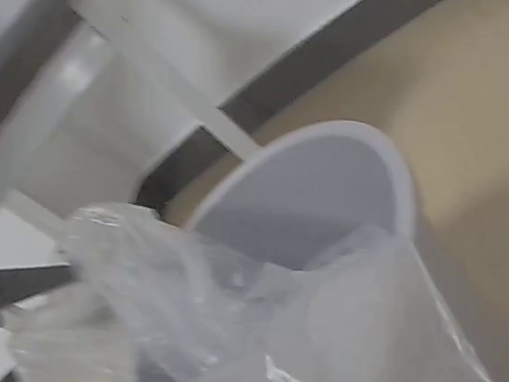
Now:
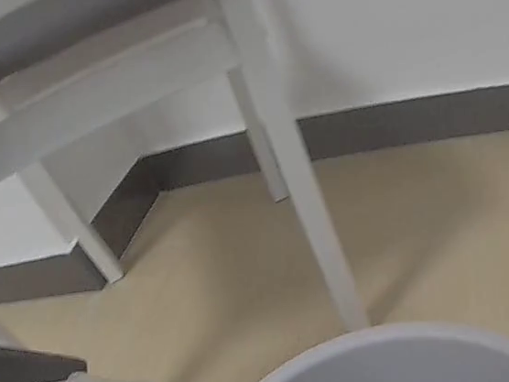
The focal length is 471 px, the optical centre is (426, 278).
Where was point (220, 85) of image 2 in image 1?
[160, 91]
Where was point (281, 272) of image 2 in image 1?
hidden
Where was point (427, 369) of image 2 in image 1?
[286, 182]
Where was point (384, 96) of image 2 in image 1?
[302, 33]
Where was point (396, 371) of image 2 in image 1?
[267, 194]
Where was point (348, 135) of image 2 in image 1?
[290, 81]
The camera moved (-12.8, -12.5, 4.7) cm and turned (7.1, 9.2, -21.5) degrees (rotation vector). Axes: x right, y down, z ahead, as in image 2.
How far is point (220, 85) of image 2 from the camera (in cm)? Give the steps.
Match in image 1: (160, 91)
Lens distortion: too large to triangulate
Depth by eye ≈ 79.0 cm
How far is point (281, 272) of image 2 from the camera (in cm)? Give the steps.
Match in image 1: hidden, so can't triangulate
Depth by eye ≈ 68.8 cm
